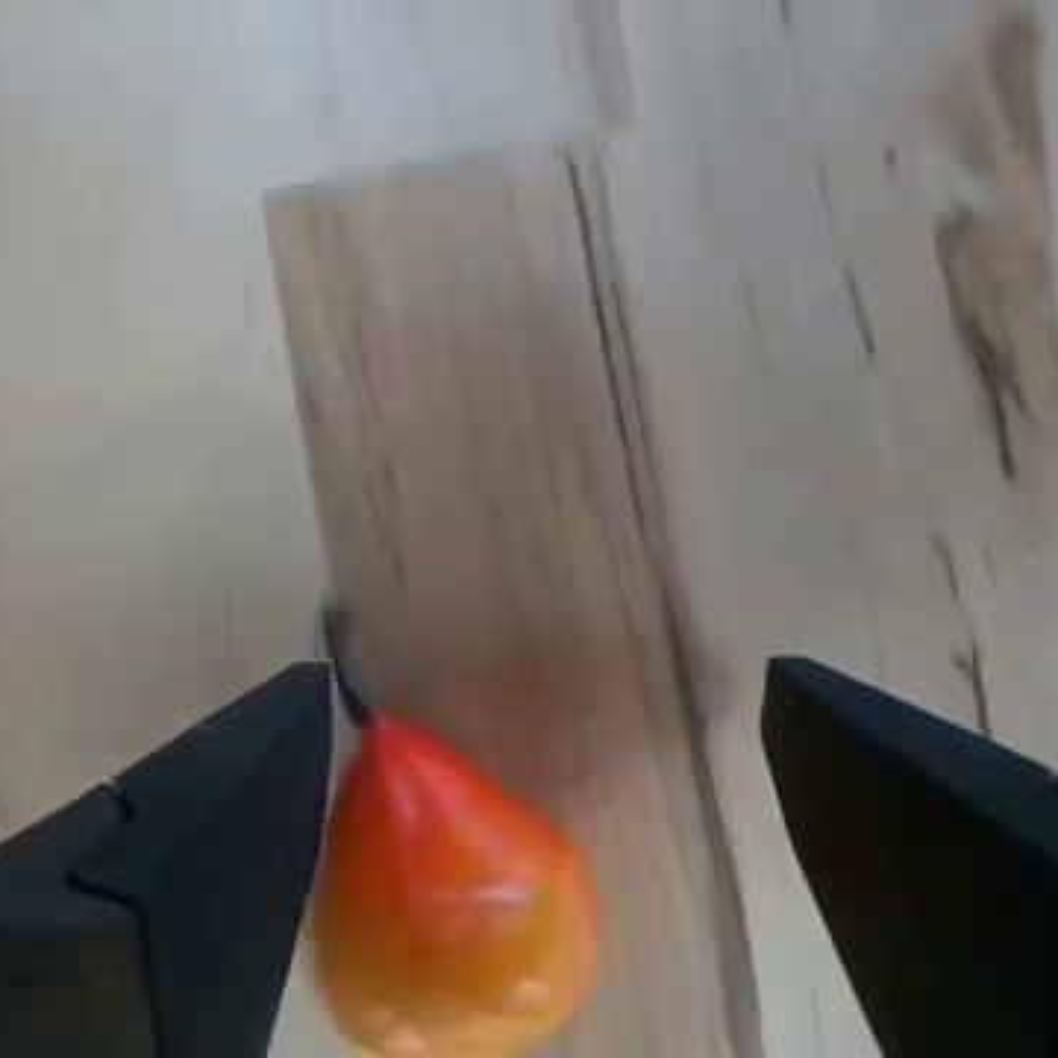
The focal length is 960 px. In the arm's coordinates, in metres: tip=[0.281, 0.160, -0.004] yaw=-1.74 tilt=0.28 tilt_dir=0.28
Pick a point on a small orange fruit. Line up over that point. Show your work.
Small orange fruit: pixel (433, 889)
Where the gripper would land: (566, 682)
Gap right in the picture ≈ -0.013 m
Gap up in the picture ≈ -0.016 m
Picture right, in the arm's axes = (cos(yaw), sin(yaw)) = (cos(-1.74), sin(-1.74)) = (-0.168, -0.986)
Picture up, in the arm's axes = (-sin(yaw), cos(yaw)) = (0.986, -0.168)
Move = gap right · picture right + gap up · picture up = -0.013 · (-0.168, -0.986) + (-0.016) · (0.986, -0.168) = (-0.014, 0.016) m
Target = tip + move = (0.281, 0.160) + (-0.014, 0.016) = (0.267, 0.176) m
Length of the move = √((-0.014)² + 0.016²) = 0.021 m
Already lined up (within 0.02 m)? 0.021 ≥ 0.02, so no
